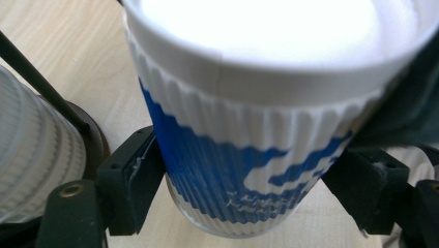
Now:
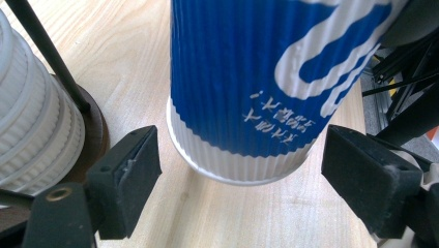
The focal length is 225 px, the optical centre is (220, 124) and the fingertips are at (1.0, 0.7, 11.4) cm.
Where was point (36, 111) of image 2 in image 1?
[35, 139]
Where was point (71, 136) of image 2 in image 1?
[73, 161]
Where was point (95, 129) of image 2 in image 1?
[96, 150]
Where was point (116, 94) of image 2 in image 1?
[115, 111]
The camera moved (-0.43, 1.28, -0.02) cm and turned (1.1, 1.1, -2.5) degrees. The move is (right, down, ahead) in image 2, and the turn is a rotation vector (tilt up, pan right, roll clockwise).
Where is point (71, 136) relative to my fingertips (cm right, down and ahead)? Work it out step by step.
Same point in image 1: (73, 161)
Lens distortion: small
With the camera's turn undone = (73, 161) rotated by (-1.1, -1.1, 2.5) degrees = (65, 159)
Parallax in y = 159 - 136 = 23 px
Pixels from centre = 159 - 124 = 35 px
Depth = (focal length * move down - pixels from centre * move ahead) / parallax = (225 * 1.28 - 35 * (-0.02)) / 23 = (288 - (-0.7)) / 23 = 288.7 / 23 = 12.6 cm
Right of the camera = (x - centre x) * depth / focal length = (71 - 220) * 12.6 / 225 = -8.3 cm
Down from the camera = (y - centre y) * depth / focal length = (136 - 124) * 12.6 / 225 = 0.7 cm
Offset = (right, down, depth) - fingertips = (-8.3, 0.7, 12.6) - (1.0, 0.7, 11.4) = (-9.3, 0.0, 1.2) cm
Between the fingers? no
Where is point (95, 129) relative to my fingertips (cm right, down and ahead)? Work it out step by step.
Same point in image 1: (96, 150)
Lens distortion: small
With the camera's turn undone = (96, 150) rotated by (-1.1, -1.1, 2.5) degrees = (89, 149)
Parallax in y = 149 - 129 = 20 px
Pixels from centre = 149 - 124 = 25 px
Depth = (focal length * move down - pixels from centre * move ahead) / parallax = (225 * 1.28 - 25 * (-0.02)) / 20 = (288 - (-0.5)) / 20 = 288.5 / 20 = 14.4 cm
Right of the camera = (x - centre x) * depth / focal length = (95 - 220) * 14.4 / 225 = -8.0 cm
Down from the camera = (y - centre y) * depth / focal length = (129 - 124) * 14.4 / 225 = 0.3 cm
Offset = (right, down, depth) - fingertips = (-8.0, 0.3, 14.4) - (1.0, 0.7, 11.4) = (-9.0, -0.4, 3.0) cm
Between the fingers? no
